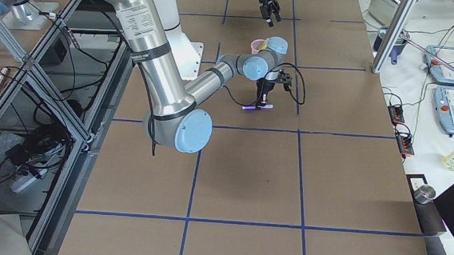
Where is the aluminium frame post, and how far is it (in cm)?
(402, 23), 120.0 cm
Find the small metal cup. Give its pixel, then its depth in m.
(424, 194), 1.089 m
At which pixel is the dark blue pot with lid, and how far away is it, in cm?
(399, 49), 165.0 cm
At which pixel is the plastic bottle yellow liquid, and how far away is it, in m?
(453, 159), 1.207 m
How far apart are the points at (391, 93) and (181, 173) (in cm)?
111.0
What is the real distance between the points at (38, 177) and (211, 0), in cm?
157.8
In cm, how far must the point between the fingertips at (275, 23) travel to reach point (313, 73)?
30.8
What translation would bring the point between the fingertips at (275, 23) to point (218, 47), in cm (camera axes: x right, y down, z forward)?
-28.6, 8.1, 11.9
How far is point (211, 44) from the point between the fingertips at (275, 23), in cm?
35.6
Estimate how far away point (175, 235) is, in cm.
99.2
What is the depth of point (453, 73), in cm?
147.1
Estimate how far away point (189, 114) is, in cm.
73.5
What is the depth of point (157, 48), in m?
0.665
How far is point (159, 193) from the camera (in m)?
1.078
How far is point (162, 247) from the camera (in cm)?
97.2
